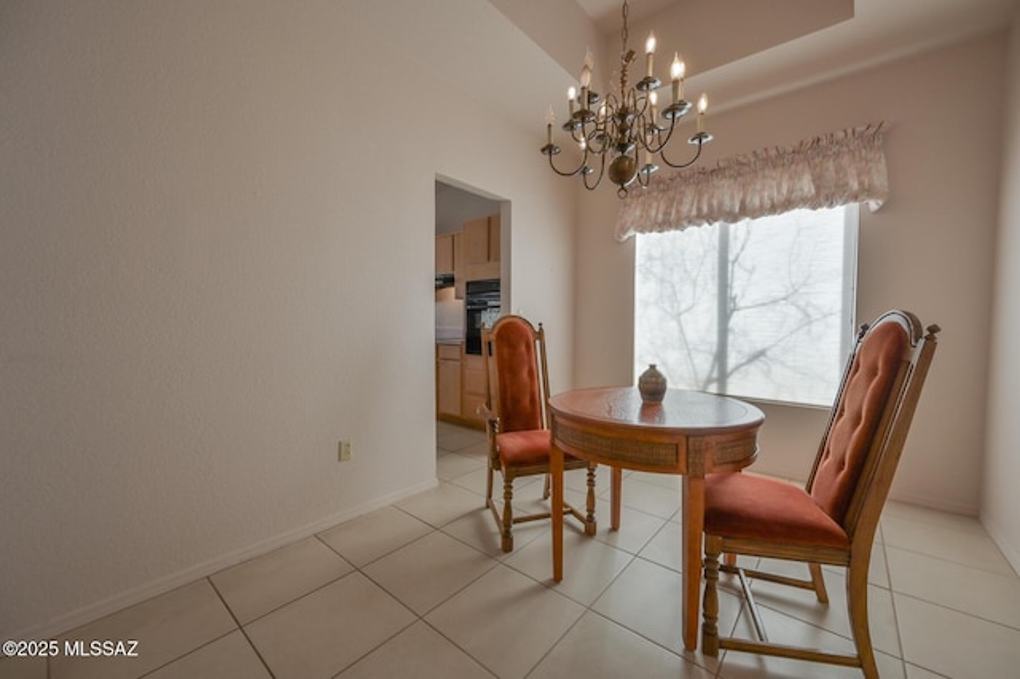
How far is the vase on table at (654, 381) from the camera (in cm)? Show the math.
Endpoints: (651, 363), (651, 403)
True size ≈ 17.7 cm
Apparent size = 403 - 363 = 40 px
Focal length ≈ 380 px
Distance = focal length × true size / apparent size = 380 × 17.7 / 40 = 168.2 cm
